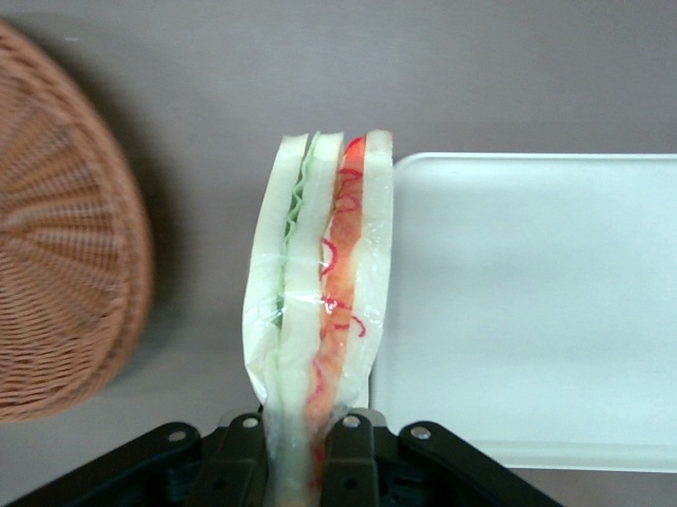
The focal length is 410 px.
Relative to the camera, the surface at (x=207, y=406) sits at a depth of 36 centimetres.
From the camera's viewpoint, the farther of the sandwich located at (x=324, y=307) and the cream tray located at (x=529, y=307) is the cream tray.
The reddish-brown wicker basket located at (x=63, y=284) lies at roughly 31 centimetres from the camera.
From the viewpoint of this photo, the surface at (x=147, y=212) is 30 centimetres away.
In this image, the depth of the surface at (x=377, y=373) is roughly 34 centimetres.
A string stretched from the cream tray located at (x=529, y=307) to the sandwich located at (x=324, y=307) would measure 24 centimetres.
